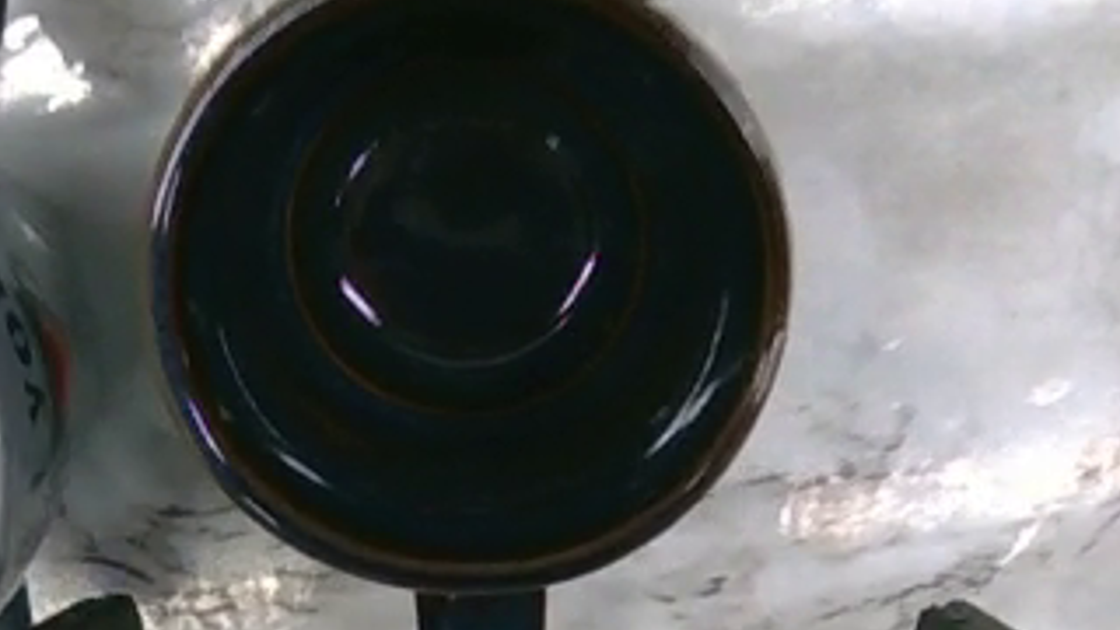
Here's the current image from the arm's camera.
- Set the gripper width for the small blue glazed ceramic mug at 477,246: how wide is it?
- It's about 6.3cm across.
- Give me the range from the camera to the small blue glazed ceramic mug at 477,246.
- I'd say 19.6cm.
